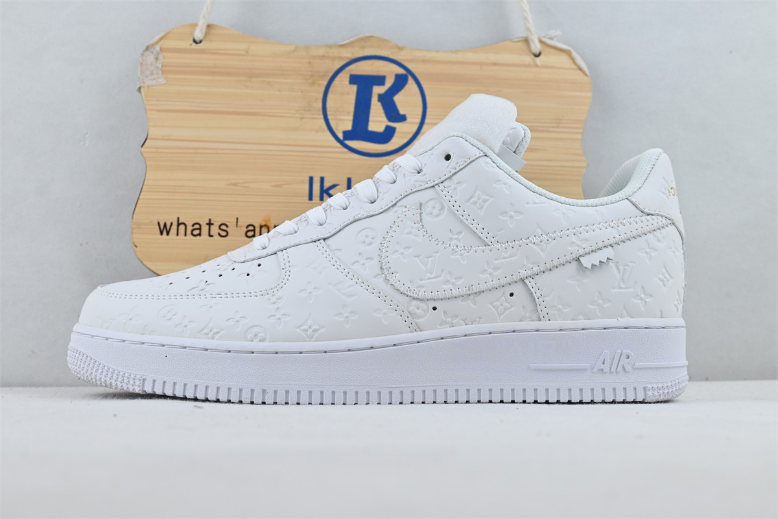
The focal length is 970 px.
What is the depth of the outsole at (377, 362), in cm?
47.9
